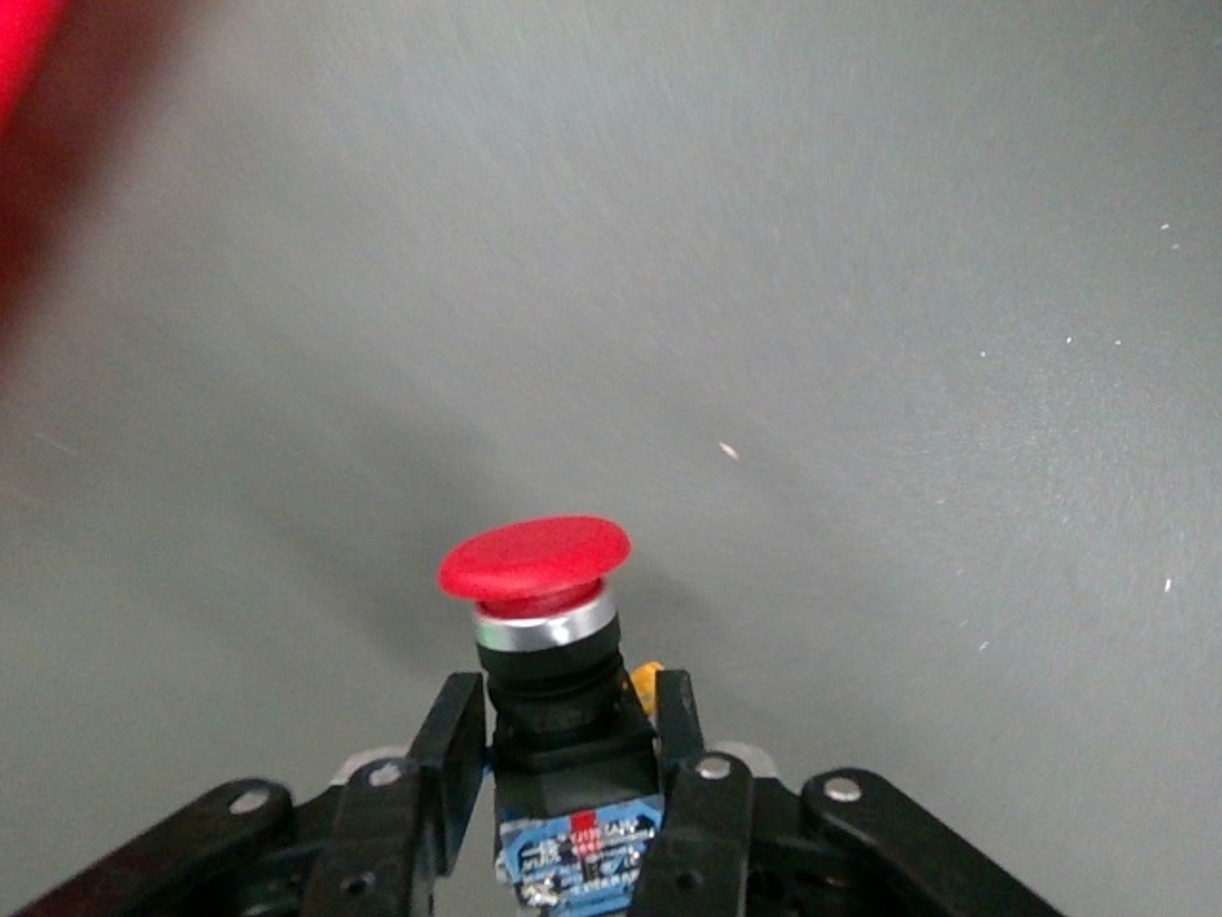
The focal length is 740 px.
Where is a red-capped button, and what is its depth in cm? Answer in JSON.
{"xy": [541, 564], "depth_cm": 14.3}
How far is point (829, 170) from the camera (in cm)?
20.9
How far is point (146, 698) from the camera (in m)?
0.243
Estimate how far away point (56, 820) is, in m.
0.252
